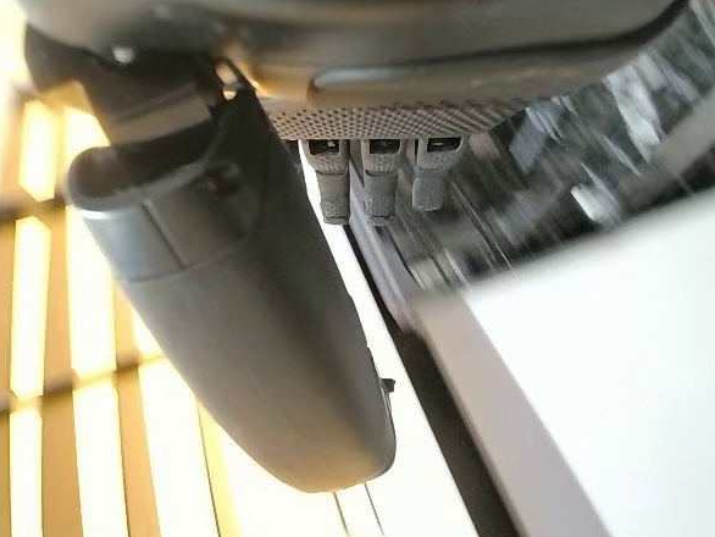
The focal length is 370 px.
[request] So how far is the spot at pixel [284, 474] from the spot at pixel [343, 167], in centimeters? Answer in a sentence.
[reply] A string stretched from the spot at pixel [284, 474] to the spot at pixel [343, 167] would measure 10.8 centimeters.
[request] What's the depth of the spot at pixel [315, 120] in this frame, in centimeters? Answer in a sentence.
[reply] The spot at pixel [315, 120] appears at a camera distance of 7.6 centimeters.
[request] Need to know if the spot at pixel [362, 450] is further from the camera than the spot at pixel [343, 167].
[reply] No
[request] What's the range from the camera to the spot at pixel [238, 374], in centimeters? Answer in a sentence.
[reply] The camera sees the spot at pixel [238, 374] at a depth of 6.4 centimeters.
